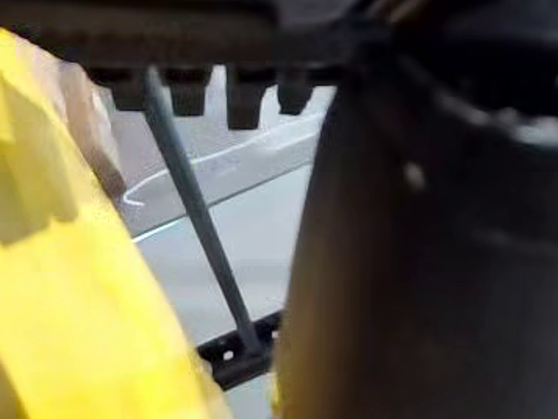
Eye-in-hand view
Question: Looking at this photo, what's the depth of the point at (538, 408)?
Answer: 5.4 cm

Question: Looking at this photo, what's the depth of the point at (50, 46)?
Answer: 6.0 cm

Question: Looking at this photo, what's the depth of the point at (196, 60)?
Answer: 6.1 cm

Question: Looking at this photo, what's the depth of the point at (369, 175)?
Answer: 5.2 cm

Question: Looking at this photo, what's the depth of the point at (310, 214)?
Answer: 6.2 cm

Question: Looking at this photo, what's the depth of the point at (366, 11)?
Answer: 5.1 cm

